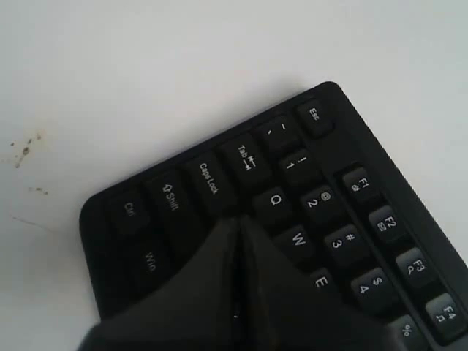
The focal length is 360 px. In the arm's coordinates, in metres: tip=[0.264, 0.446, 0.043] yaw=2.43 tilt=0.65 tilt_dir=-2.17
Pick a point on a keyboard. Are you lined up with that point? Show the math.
Keyboard: at (303, 167)
Going straight down, the gripper lands at: (243, 263)
Offset right in the image ≈ 0.026 m
Offset up in the image ≈ 0.041 m
Image right, in the arm's axes = (cos(yaw), sin(yaw)) = (cos(2.43), sin(2.43)) = (-0.757, 0.653)
Image up, in the arm's axes = (-sin(yaw), cos(yaw)) = (-0.653, -0.757)
Move = offset right · image right + offset up · image up = 0.026 · (-0.757, 0.653) + 0.041 · (-0.653, -0.757) = (-0.046, -0.014) m
Goal = tip + move = (0.264, 0.446) + (-0.046, -0.014) = (0.218, 0.432) m
Distance to move = √((-0.046)² + (-0.014)²) = 0.048 m
Lined up (within 0.02 m)? 0.048 ≥ 0.02, so no
